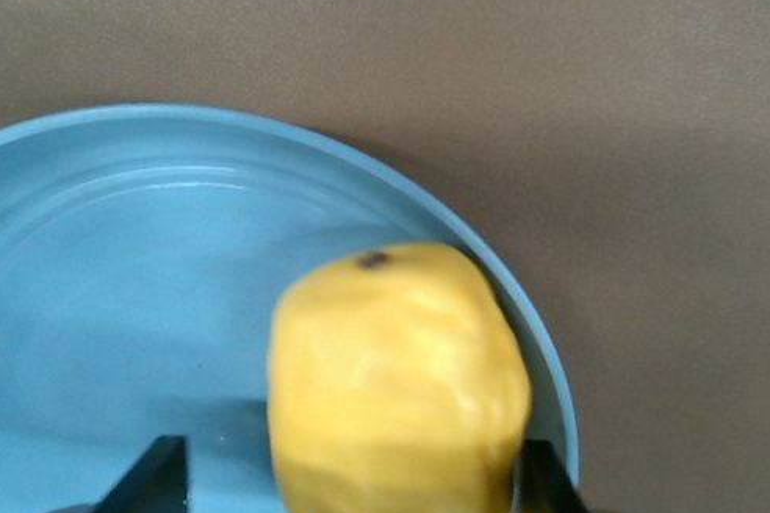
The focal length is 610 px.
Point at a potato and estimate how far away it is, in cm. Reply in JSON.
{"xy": [396, 412], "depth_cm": 12.5}
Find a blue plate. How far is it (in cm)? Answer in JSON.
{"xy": [83, 265], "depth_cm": 15.7}
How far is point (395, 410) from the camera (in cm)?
12.5
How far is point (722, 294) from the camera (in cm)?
17.2
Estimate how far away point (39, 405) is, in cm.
16.8
